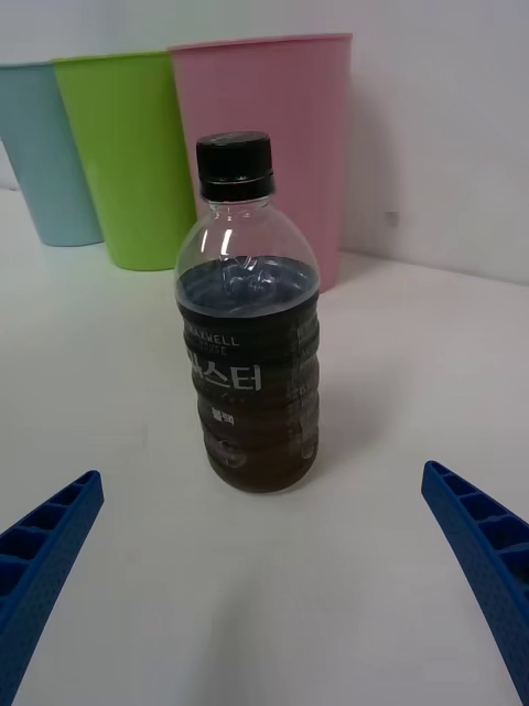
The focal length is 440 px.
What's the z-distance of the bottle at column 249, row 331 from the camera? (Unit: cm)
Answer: 18.0
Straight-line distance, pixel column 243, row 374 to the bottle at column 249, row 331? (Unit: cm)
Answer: 2.2
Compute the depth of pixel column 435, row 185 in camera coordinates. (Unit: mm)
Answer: 441
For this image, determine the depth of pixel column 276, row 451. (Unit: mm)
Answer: 223
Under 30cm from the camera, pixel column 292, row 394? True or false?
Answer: true
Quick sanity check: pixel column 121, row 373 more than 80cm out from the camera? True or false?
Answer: false
